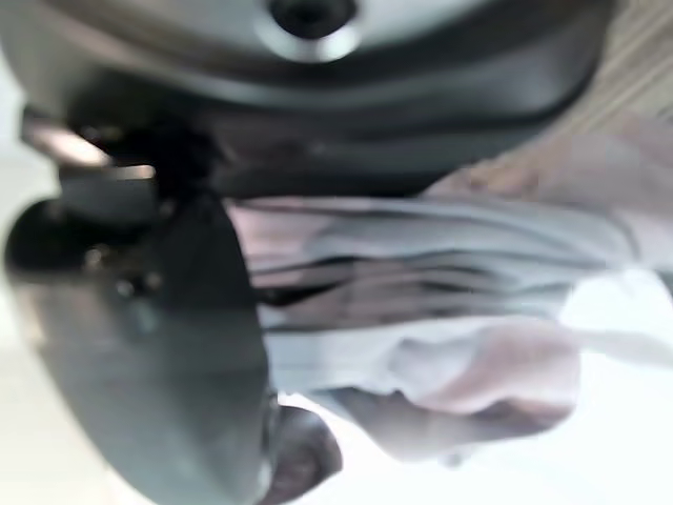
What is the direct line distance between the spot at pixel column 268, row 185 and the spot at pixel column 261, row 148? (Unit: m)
Approximately 0.013 meters.
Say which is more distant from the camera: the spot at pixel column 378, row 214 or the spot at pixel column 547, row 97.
The spot at pixel column 378, row 214 is further away.
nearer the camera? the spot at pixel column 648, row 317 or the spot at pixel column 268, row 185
The nearer one is the spot at pixel column 268, row 185.
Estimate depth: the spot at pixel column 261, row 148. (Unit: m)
That's 0.064 meters.
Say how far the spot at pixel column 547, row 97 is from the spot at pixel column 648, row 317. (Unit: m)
Around 0.255 meters.
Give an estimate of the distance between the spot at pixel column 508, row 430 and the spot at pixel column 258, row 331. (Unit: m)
About 0.100 meters.
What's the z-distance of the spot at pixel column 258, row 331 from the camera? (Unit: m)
Approximately 0.065 meters.
